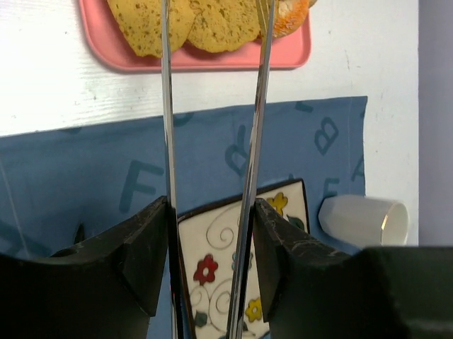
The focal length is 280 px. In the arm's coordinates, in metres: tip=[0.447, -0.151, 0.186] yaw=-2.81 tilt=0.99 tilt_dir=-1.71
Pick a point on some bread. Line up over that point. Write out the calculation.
Bread: at (137, 17)
Where the gripper would land: (124, 182)
Offset right in the picture ≈ 0.002 m
Offset up in the picture ≈ 0.153 m
Picture right, in the arm's axes = (cos(yaw), sin(yaw)) = (cos(-2.81), sin(-2.81)) = (-0.946, -0.326)
Picture up, in the arm's axes = (-sin(yaw), cos(yaw)) = (0.326, -0.946)
Move = offset right × picture right + offset up × picture up = 0.002 × (-0.946, -0.326) + 0.153 × (0.326, -0.946) = (0.048, -0.145) m
Goal = tip + move = (0.447, -0.151) + (0.048, -0.145) = (0.495, -0.296) m
Distance to move = √(0.048² + (-0.145)²) = 0.153 m
Lined up before moving (within 0.02 m)? 0.153 ≥ 0.02, so no
